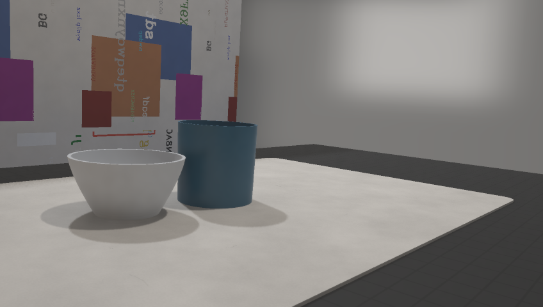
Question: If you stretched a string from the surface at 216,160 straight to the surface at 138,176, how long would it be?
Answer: Roughly 7.7 centimeters

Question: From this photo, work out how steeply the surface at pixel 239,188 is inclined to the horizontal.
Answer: Roughly 89 degrees

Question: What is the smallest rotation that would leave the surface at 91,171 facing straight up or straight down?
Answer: Roughly 74 degrees

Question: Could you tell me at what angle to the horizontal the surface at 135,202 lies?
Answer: Roughly 64 degrees

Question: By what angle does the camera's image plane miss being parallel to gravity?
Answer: Roughly 7 degrees

